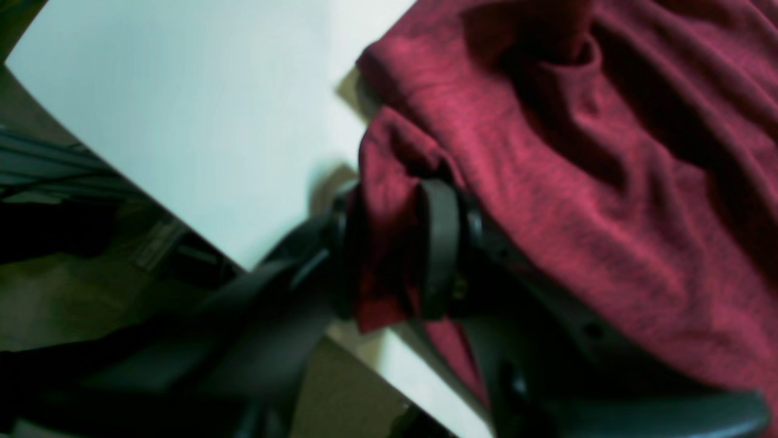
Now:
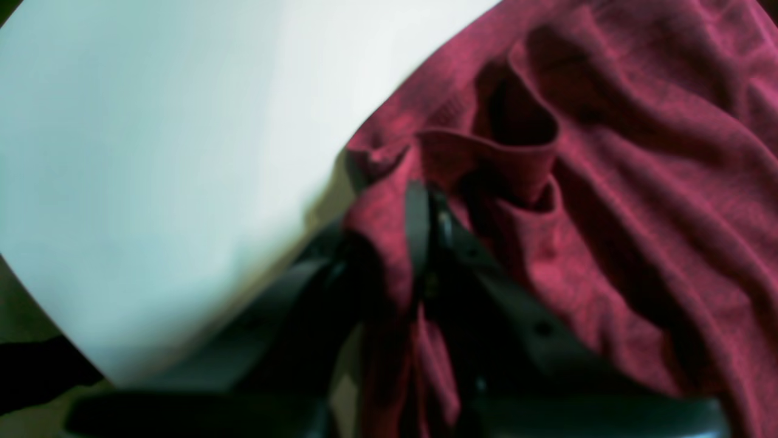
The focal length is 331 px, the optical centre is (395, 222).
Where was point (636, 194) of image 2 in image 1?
[668, 54]
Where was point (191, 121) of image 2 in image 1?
[267, 40]
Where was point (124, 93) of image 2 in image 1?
[208, 22]
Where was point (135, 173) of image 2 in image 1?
[227, 89]
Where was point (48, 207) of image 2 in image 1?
[159, 125]
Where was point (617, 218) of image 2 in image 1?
[653, 73]
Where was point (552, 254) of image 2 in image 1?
[594, 109]
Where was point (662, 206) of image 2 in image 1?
[693, 61]
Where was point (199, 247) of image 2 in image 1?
[288, 146]
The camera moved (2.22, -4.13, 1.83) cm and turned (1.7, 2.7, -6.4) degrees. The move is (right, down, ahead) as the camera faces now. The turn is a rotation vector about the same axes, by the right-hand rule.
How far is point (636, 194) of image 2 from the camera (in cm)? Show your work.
Match in image 1: (668, 54)
Lens distortion: small
Without the rotation = (668, 54) rotated by (-1.7, -2.7, 6.4) degrees = (655, 101)
Shift in y = 101 - 194 = -93 px
Pixels from centre = 101 - 222 = -121 px
Depth = (focal length × move down - pixels from centre × move ahead) / shift = (331 × (-4.13) - (-121) × 1.83) / (-93) = (-1367.03 - (-221.43)) / (-93) = -1145.6 / (-93) = 12.3 cm
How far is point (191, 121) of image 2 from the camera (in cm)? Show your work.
Match in image 1: (267, 40)
Lens distortion: small
Without the rotation = (267, 40) rotated by (-1.7, -2.7, 6.4) degrees = (272, 36)
Shift in y = 36 - 121 = -85 px
Pixels from centre = 36 - 222 = -186 px
Depth = (focal length × move down - pixels from centre × move ahead) / shift = (331 × (-4.13) - (-186) × 1.83) / (-85) = (-1367.03 - (-340.38)) / (-85) = -1026.65 / (-85) = 12.1 cm
